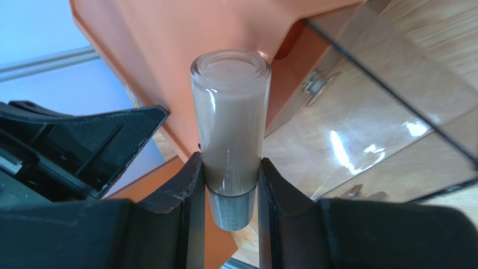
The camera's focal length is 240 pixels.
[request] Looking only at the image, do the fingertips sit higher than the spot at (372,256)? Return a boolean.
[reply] true
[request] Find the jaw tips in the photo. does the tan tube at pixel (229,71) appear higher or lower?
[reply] higher
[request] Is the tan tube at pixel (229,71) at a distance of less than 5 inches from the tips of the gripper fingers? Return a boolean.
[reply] true
